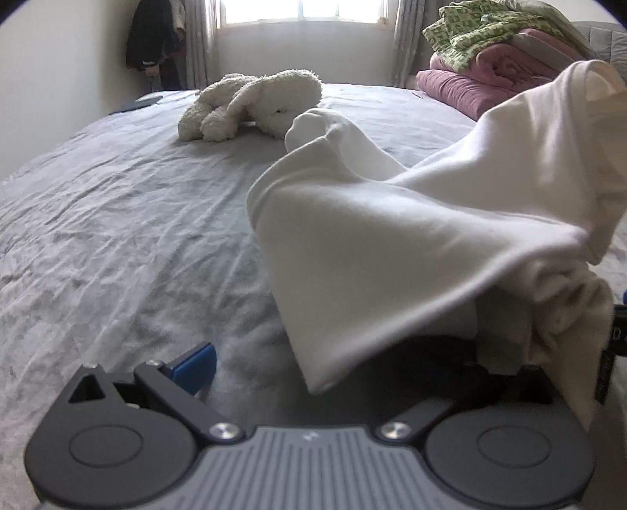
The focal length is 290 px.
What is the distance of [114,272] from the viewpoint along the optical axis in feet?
0.634

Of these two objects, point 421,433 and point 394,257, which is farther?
point 394,257

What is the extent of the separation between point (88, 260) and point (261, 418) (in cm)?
20.5

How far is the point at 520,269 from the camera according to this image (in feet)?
0.281

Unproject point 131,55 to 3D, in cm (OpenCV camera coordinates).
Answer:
(-135.5, -167.0, 143.2)

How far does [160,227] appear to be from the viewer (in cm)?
23.9

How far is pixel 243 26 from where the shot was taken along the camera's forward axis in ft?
5.473

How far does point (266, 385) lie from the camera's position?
0.455 ft

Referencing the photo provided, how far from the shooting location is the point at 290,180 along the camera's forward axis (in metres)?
0.145

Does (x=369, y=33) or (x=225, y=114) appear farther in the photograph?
(x=369, y=33)

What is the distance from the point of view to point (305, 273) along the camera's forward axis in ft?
0.434

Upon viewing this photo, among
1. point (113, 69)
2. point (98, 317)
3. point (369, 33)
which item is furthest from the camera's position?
point (369, 33)

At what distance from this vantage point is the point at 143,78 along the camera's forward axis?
1.716 m

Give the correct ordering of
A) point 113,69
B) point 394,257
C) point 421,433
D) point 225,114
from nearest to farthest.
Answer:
point 421,433 → point 394,257 → point 225,114 → point 113,69

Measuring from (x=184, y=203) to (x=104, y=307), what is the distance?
14.3 centimetres

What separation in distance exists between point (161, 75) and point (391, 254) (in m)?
2.641

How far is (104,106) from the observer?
149.1 centimetres

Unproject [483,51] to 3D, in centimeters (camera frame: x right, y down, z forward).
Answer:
(51.2, -66.2, 55.6)

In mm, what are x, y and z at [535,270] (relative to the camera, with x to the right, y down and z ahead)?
(80, -2, 81)

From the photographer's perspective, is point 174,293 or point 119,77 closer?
point 174,293

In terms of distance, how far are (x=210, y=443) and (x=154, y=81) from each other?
8.845 ft

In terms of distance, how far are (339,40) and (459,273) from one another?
8.147ft

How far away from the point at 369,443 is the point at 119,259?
23.0cm
